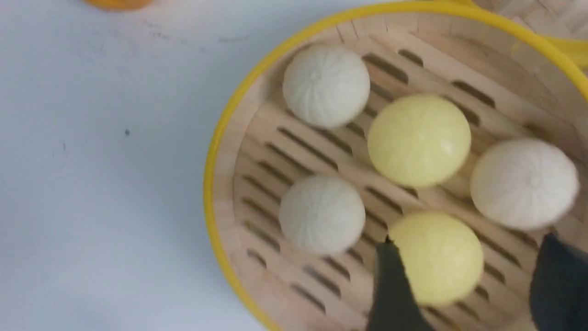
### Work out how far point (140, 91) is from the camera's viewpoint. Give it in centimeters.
Roughly 33.7 centimeters.

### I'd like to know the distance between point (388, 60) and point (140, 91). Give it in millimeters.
Roughly 201 millimeters.

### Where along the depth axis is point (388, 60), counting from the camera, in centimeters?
Roughly 25.6 centimeters.

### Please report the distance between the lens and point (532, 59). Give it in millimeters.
Roughly 212 millimeters.

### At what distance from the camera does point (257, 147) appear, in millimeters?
Roughly 282 millimeters.

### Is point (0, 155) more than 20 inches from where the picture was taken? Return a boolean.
False

